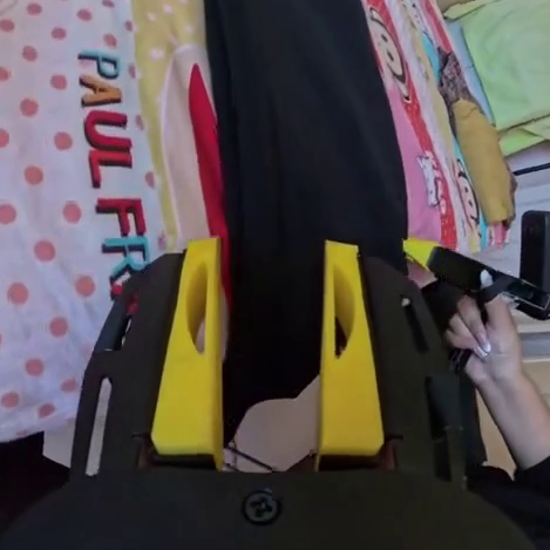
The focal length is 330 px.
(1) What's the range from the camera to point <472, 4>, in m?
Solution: 1.534 m
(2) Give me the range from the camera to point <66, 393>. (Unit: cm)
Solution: 15.0 cm
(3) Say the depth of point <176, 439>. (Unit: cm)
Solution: 6.5 cm
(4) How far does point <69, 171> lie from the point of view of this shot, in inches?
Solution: 5.5 in
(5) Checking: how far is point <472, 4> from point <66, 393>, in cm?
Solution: 275.5 cm
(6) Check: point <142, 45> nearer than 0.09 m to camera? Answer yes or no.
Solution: no
